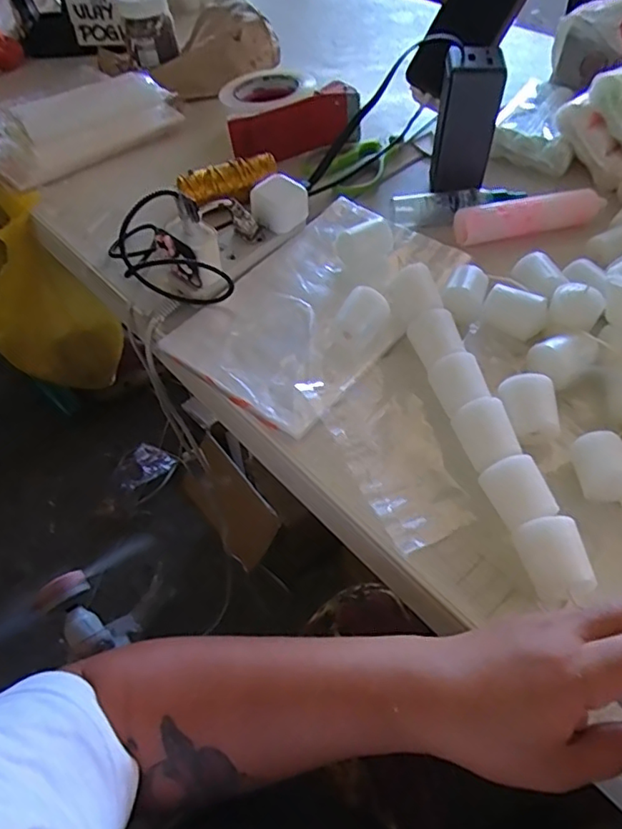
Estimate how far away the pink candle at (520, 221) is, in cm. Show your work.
Edge pixels: (452, 229), (606, 203)
Physical size ≈ 15.3 cm
Apparent size = √((606 - 452)² + (229 - 203)²) = 156 px
Focal length ≈ 560 px
Distance = focal length × physical size / apparent size = 560 × 15.3 / 156 = 54.9 cm
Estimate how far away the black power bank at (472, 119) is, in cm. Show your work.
Edge pixels: (476, 46), (455, 192)
Physical size ≈ 14.5 cm
Apparent size = √((476 - 455)² + (192 - 46)²) = 148 px
Distance = focal length × physical size / apparent size = 560 × 14.5 / 148 = 54.9 cm
